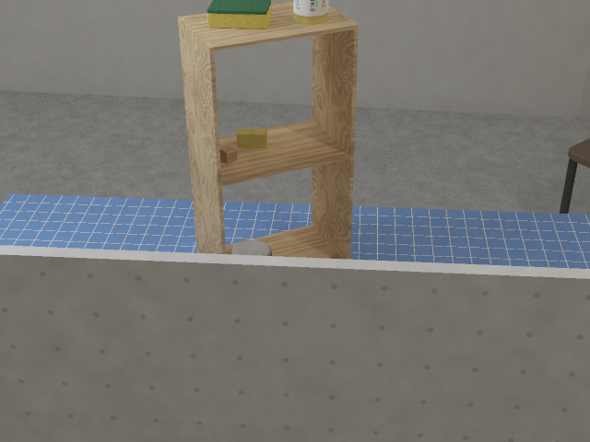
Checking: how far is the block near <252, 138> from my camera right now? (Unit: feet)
I'd estimate 5.3 ft.
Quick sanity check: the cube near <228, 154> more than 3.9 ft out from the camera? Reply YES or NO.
YES
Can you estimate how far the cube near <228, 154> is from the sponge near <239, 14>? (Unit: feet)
Best guess: 0.9 ft.
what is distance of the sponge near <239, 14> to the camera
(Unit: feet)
Looks like 4.8 ft.
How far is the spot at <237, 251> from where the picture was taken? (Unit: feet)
Its depth is about 5.7 ft.
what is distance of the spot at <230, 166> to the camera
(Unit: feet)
Maybe 5.2 ft.
